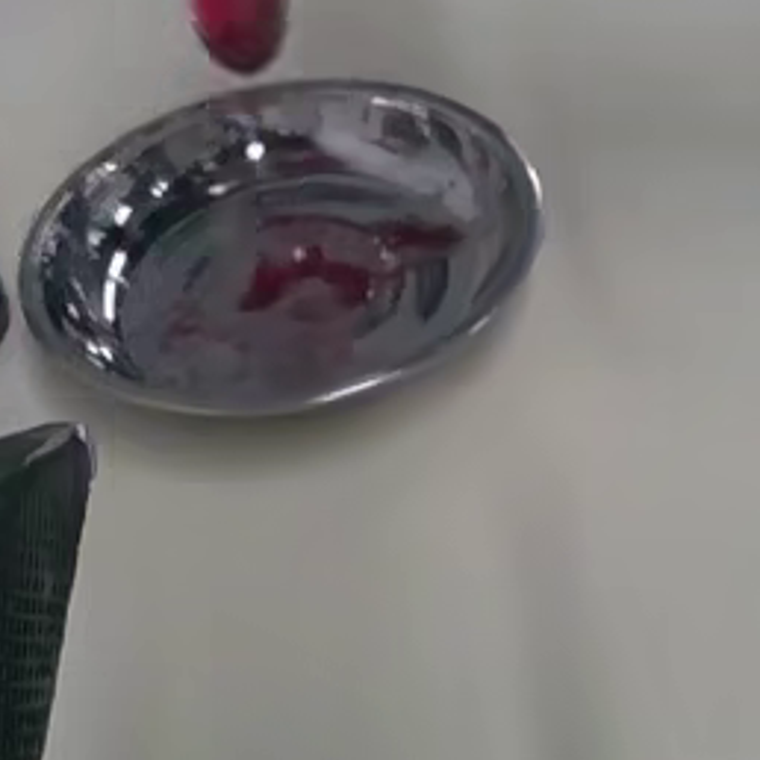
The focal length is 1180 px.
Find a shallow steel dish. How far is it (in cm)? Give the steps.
Location: (275, 248)
Edges: (25, 248), (534, 248)
Size in pixels = 534 - 25 = 509 px
Real size ~ 13.7 cm
Depth = focal length * real size / size in pixels = 1180 * 13.7 / 509 = 31.8 cm
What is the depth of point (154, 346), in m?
0.313
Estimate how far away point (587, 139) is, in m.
0.375
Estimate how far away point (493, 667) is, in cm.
24.2
